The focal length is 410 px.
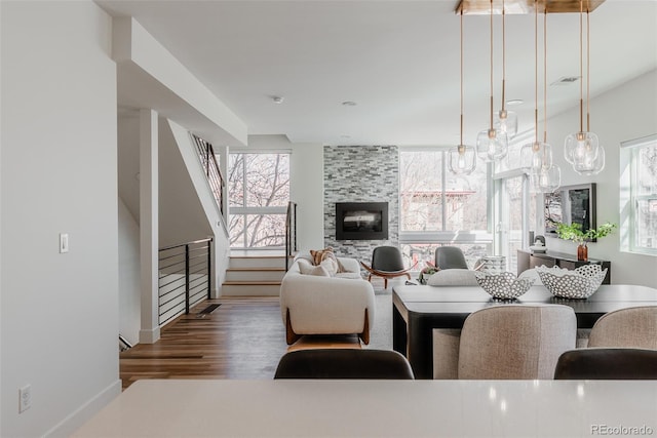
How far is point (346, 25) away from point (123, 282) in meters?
4.73

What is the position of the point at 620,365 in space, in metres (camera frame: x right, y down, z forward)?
(0.83, 0.42, 1.18)

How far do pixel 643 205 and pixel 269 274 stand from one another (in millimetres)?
4989

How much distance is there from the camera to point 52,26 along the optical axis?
2.22m

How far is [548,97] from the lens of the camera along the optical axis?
5055 millimetres

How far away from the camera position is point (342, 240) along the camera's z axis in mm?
8141

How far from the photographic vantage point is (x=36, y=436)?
207cm

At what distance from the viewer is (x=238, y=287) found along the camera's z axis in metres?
6.60

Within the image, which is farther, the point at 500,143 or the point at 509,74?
the point at 509,74

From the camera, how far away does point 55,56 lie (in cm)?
223

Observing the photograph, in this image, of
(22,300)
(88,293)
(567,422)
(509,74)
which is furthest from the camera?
(509,74)

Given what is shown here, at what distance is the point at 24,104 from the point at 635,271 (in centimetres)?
536

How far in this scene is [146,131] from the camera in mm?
4172

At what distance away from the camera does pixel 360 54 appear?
3.56 m

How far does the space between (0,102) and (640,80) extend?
5.33 m

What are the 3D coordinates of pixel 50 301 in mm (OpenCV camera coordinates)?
(-1466, 434, 2188)

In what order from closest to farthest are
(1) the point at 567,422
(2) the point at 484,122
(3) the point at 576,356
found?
(1) the point at 567,422 → (3) the point at 576,356 → (2) the point at 484,122

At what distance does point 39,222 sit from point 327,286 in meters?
2.44

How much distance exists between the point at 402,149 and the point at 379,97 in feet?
12.0

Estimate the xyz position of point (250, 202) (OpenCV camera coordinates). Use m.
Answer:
(-1.51, -0.32, 8.07)

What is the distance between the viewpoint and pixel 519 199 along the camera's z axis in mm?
7539

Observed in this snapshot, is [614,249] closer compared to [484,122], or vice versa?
[614,249]

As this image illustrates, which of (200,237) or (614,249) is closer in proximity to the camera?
(614,249)
